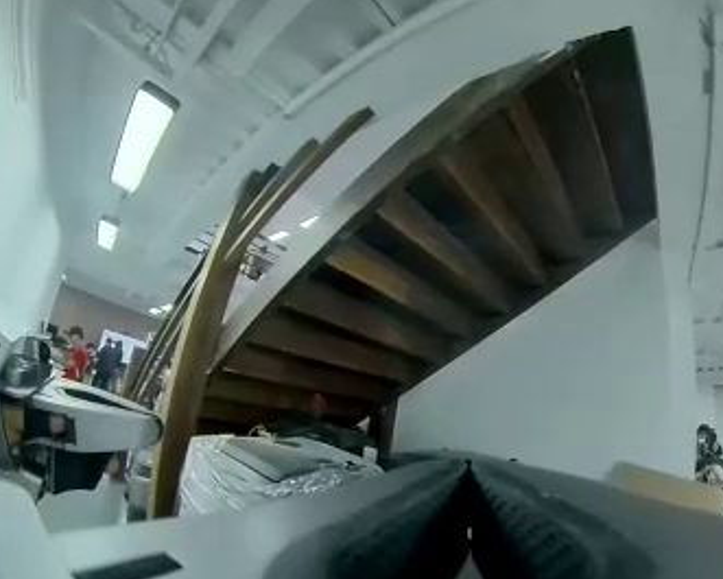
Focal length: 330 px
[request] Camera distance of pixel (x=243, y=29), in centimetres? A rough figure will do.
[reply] 106 centimetres
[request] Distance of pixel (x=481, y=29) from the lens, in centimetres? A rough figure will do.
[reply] 79 centimetres
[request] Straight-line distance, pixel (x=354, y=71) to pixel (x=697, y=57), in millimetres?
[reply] 1134 millimetres
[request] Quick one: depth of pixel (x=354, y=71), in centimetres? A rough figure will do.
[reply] 109 centimetres
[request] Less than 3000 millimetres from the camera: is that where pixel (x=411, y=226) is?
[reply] yes
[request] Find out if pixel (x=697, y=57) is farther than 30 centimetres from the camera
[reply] yes
